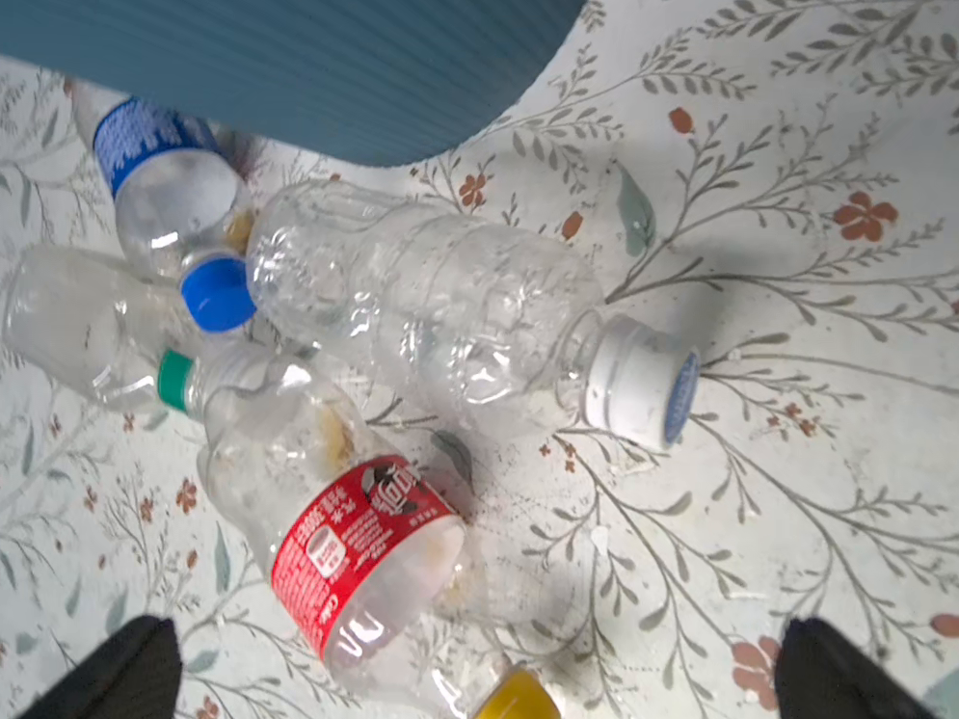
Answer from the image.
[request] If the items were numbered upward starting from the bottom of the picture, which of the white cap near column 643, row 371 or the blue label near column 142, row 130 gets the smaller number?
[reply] The white cap
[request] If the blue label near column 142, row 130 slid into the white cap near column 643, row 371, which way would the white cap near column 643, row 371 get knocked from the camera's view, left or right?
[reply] Right
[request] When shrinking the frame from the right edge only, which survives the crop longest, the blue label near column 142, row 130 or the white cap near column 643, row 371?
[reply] The blue label
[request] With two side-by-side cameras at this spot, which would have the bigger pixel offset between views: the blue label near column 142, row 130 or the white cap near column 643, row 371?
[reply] The white cap
